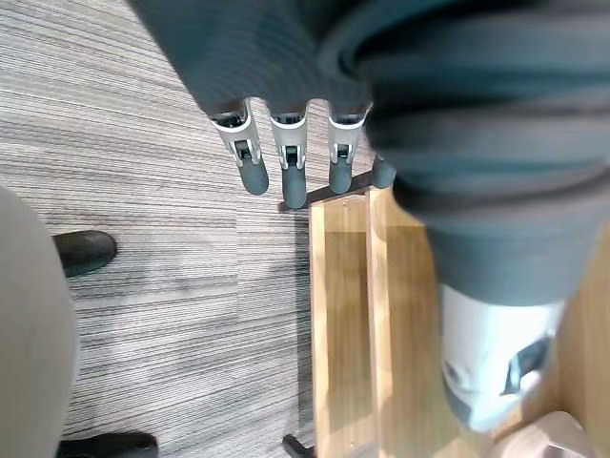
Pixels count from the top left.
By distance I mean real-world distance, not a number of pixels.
[INFO] point (15,129) distance from point (139,423): 489 mm.
[INFO] viewer distance to point (15,129): 406 mm.
[INFO] point (139,423) camera depth: 477 mm.
[INFO] point (194,301) distance from viewpoint: 533 mm.
